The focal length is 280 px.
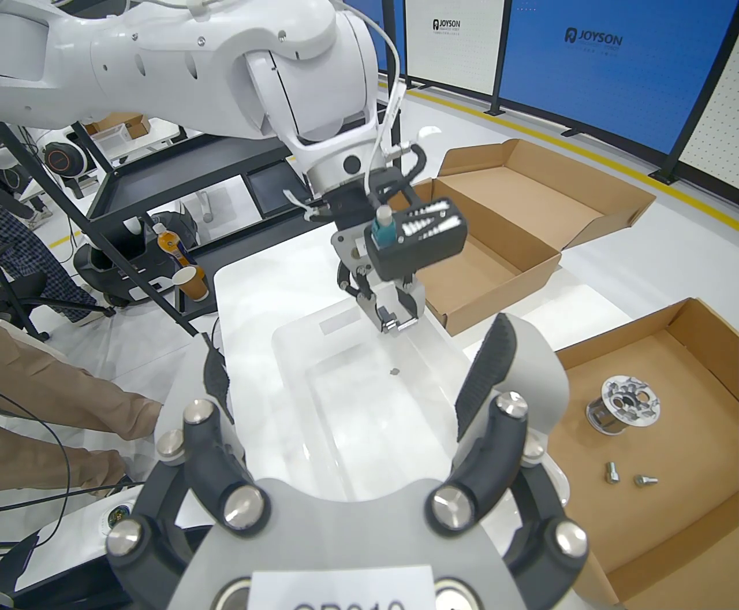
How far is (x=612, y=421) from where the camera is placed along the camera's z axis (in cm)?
28.5

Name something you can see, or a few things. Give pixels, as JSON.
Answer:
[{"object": "clear bin", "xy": [287, 341]}]

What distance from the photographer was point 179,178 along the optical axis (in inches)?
28.37

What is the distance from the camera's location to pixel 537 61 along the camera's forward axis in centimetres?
151.1

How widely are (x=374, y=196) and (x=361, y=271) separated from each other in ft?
0.275

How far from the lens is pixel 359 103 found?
9.19 inches

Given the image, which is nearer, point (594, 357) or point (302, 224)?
point (594, 357)

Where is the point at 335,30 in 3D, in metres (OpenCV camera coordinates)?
(-0.021, -0.209, 0.198)

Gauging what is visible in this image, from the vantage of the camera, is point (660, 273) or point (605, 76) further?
point (605, 76)

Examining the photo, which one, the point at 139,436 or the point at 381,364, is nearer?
the point at 381,364

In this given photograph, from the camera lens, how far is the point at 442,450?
32.5 centimetres

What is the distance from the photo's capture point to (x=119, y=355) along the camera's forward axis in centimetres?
132.5

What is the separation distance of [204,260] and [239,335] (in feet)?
2.836

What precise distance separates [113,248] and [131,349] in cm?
83.3

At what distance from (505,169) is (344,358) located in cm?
55.1

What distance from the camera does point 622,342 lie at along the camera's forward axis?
13.77 inches

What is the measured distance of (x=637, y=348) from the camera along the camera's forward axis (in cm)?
35.2

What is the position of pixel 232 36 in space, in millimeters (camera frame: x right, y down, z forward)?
(-93, -192, 184)
